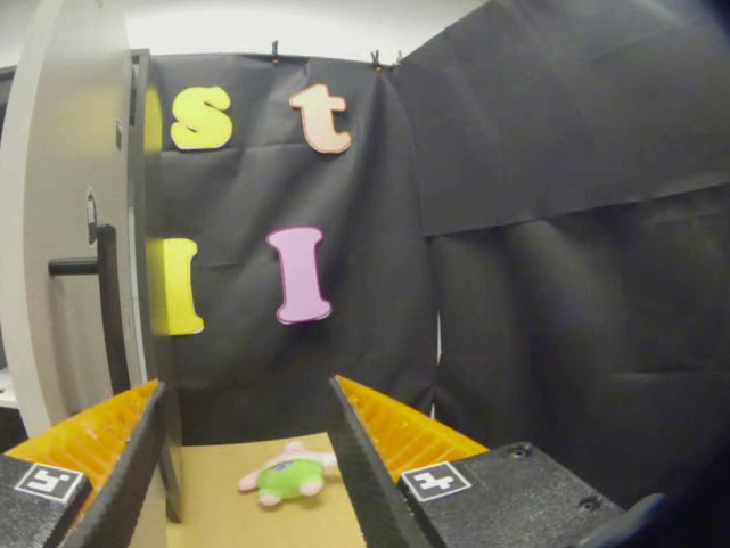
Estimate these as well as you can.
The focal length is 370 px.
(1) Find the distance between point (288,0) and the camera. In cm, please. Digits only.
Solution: 107.9
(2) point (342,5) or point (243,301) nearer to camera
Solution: point (243,301)
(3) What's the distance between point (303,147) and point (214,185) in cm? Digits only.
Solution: 30.1
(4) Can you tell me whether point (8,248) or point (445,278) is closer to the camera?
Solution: point (8,248)
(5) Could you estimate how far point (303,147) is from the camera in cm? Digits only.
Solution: 103.4
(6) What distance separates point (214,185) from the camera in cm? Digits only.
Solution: 94.6
